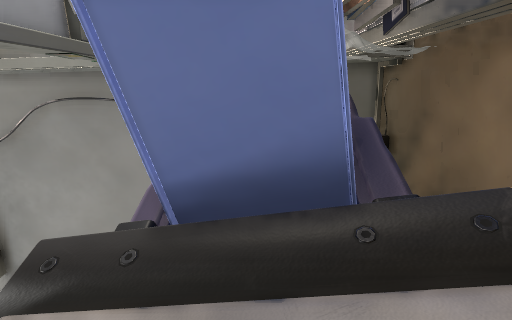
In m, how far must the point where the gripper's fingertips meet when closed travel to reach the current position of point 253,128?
0.078

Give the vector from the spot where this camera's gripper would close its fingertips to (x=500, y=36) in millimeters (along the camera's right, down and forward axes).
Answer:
(390, -180, 339)

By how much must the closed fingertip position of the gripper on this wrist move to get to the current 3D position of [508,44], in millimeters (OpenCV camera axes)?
(390, -162, 324)

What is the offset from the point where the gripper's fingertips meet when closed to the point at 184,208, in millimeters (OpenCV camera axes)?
(-28, 34, -62)

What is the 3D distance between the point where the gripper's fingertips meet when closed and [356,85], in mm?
901

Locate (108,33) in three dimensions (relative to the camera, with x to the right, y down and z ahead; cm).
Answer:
(-3.3, -2.8, 6.7)

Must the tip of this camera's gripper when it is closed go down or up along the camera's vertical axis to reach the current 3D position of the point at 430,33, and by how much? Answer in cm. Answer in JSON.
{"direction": "up", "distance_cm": 13.7}

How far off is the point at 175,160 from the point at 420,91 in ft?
2.612

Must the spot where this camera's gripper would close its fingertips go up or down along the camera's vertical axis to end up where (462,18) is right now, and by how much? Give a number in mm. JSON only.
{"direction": "up", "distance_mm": 111}

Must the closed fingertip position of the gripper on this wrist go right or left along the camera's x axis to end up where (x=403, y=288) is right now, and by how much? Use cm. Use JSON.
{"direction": "right", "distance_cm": 1.7}

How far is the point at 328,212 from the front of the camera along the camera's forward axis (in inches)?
2.54

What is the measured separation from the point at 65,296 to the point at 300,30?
0.241 ft

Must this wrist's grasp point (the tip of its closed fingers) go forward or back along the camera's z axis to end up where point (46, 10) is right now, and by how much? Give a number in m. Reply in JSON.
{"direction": "forward", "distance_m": 0.301}

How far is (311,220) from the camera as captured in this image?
6.4cm

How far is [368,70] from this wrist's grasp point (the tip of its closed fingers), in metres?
0.915

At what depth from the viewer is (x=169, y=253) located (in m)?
0.065

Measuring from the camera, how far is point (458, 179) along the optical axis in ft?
1.983

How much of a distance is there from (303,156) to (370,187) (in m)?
0.023

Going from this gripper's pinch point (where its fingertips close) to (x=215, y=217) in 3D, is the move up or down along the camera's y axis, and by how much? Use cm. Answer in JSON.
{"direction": "down", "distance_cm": 3.7}

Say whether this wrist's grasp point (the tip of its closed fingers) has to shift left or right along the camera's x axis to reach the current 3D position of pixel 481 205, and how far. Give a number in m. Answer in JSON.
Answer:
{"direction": "right", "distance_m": 0.036}
